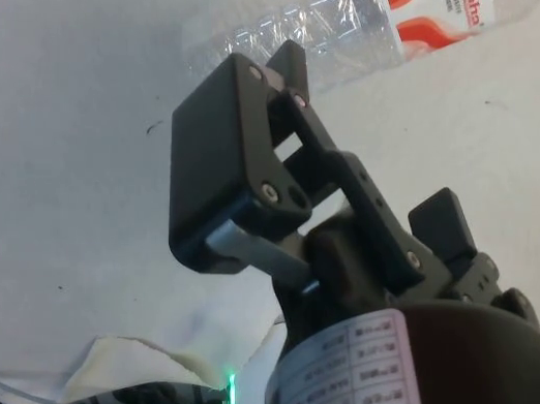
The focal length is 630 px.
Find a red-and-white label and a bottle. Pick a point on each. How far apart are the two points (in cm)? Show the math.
Red-and-white label: at (439, 3), depth ≈ 30.0 cm
Bottle: at (362, 19), depth ≈ 31.0 cm
Gap across the image ≈ 3.5 cm
Depth gap = 31.0 - 30.0 = 1.0 cm
Distance = √(gap across the image² + depth gap²) = √(3.5² + 1.0²) = 3.6 cm
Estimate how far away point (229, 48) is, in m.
0.381
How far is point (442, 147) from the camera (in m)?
0.454
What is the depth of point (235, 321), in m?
0.580
